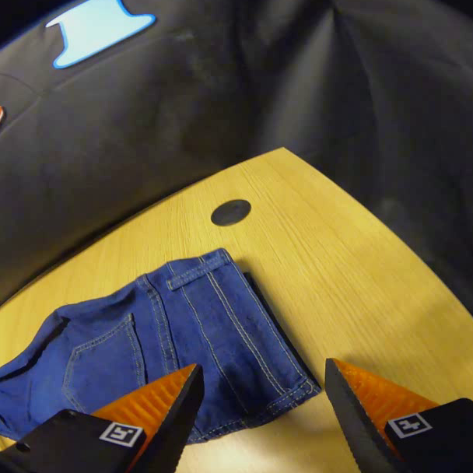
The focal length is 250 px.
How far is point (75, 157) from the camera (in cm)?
30.2
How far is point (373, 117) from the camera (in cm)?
40.0
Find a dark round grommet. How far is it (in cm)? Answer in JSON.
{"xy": [230, 211], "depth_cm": 32.4}
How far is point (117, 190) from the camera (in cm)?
38.0
